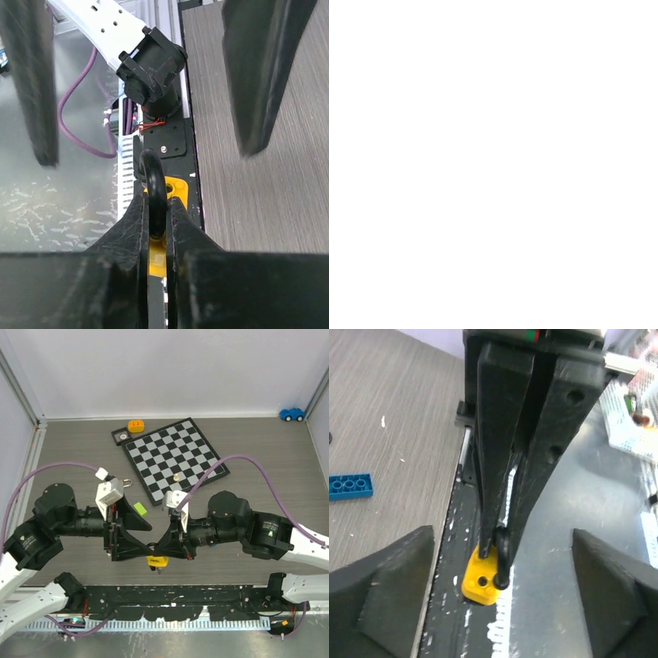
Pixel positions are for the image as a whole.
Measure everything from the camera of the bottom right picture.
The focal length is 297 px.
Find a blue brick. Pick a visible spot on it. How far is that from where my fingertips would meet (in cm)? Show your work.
Where the fingertips would meet: at (500, 530), depth ≈ 14.9 cm
Blue brick: at (347, 484), depth ≈ 44.8 cm
Ahead = object depth - fingertip depth = 44.8 - 14.9 = 29.9 cm
Right of the fingertips ≈ -23.8 cm
Down from the fingertips ≈ -3.3 cm
Straight-line distance = √(ahead² + right² + down²) = √(29.9² + (-23.8)² + (-3.3)²) = 38.4 cm
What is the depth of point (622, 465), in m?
0.799
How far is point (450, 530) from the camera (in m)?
0.497
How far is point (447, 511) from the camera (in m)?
0.517
